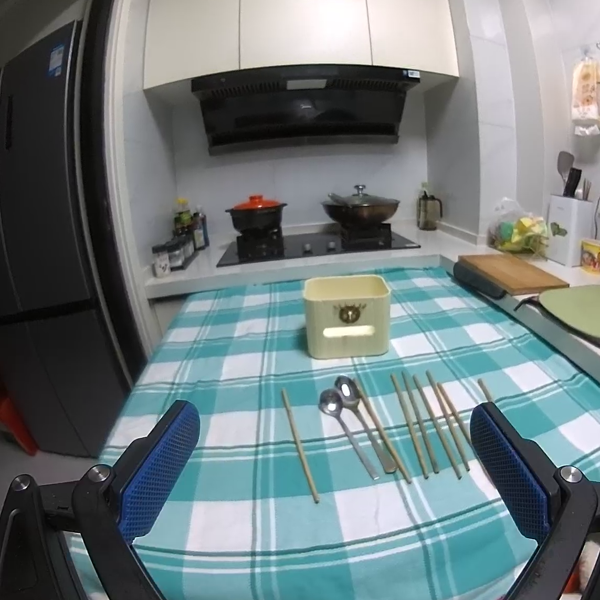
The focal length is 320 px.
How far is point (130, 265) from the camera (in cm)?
86.0
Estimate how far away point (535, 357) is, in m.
0.558
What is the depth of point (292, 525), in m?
0.297
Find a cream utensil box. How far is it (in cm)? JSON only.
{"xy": [348, 311], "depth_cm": 57.8}
